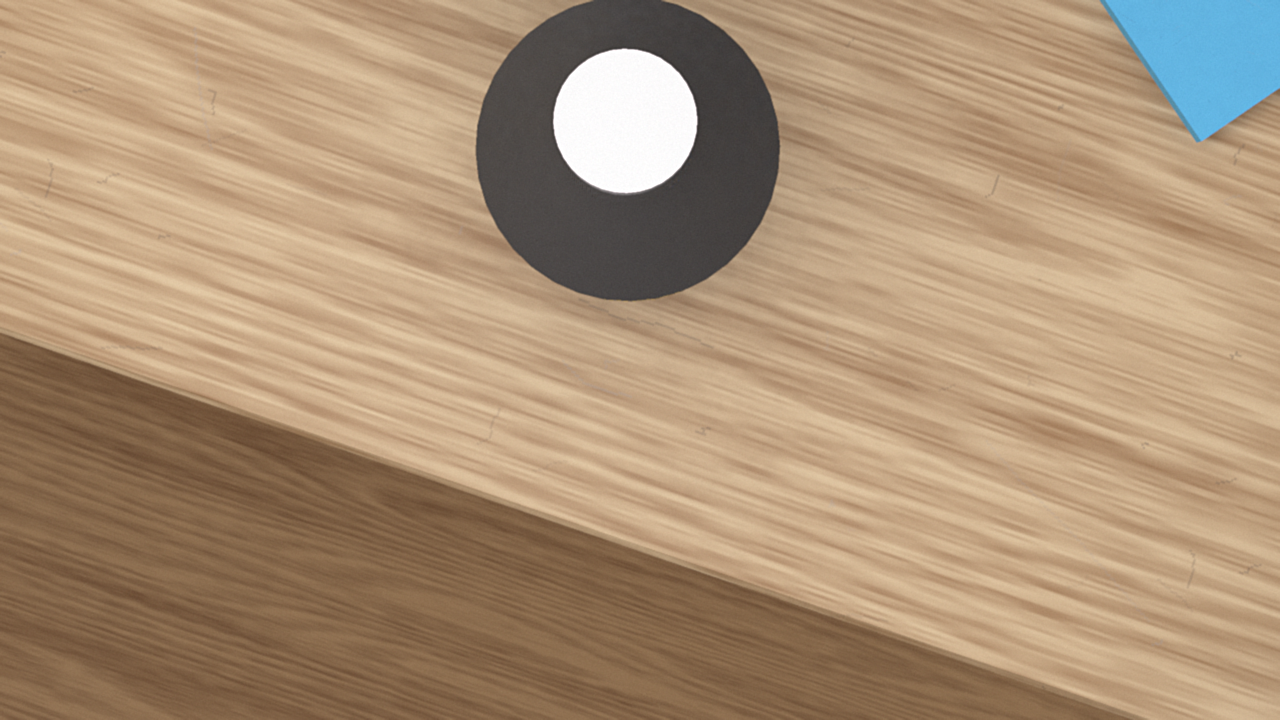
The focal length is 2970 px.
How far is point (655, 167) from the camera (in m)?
0.625
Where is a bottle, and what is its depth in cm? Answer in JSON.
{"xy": [627, 149], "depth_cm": 62.5}
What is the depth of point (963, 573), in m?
0.928
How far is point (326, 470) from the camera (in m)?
1.844
